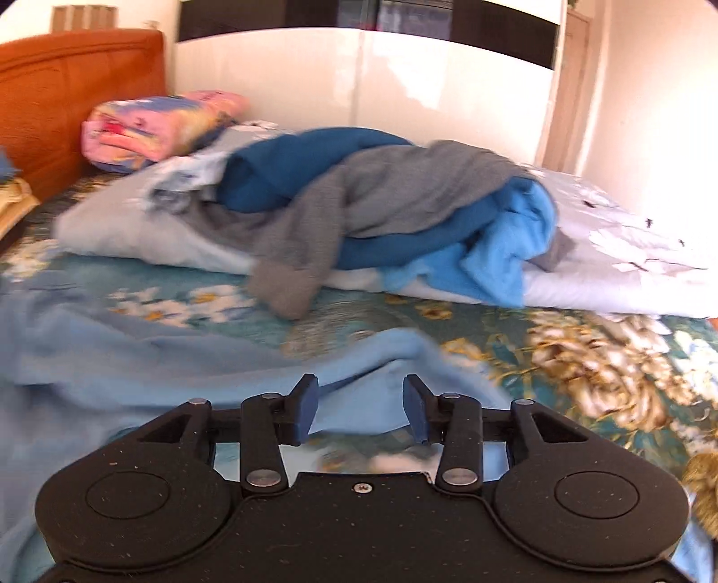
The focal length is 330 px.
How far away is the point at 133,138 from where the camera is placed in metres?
0.820

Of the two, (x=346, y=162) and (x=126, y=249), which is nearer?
(x=346, y=162)

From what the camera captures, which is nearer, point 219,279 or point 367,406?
point 367,406

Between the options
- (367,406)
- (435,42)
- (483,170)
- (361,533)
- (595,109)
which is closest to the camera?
(361,533)

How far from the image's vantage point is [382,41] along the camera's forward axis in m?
1.278

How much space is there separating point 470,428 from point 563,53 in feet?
11.987

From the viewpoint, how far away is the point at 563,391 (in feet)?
1.047

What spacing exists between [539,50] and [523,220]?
5.241 ft

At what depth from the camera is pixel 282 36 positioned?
126.9 cm

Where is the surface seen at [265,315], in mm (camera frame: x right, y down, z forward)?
(-120, 19, 393)

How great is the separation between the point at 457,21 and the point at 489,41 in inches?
7.50

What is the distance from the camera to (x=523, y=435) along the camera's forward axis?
69 millimetres

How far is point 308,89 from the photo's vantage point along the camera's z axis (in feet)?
4.757

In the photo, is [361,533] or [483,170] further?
[483,170]

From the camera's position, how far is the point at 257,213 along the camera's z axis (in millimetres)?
437

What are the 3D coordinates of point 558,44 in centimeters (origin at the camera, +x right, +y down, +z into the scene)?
(102.5, -134.9, 114.5)

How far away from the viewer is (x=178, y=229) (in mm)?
426

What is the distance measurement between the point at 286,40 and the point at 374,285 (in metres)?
1.604

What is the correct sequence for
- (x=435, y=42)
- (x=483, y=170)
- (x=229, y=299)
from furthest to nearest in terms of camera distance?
(x=435, y=42)
(x=229, y=299)
(x=483, y=170)

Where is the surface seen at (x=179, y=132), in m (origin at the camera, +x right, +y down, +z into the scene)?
(-0.616, -0.557, 0.888)

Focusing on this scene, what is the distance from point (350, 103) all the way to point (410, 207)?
141.4 centimetres

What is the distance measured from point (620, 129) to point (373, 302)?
303.3 centimetres

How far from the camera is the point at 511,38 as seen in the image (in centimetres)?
117.9
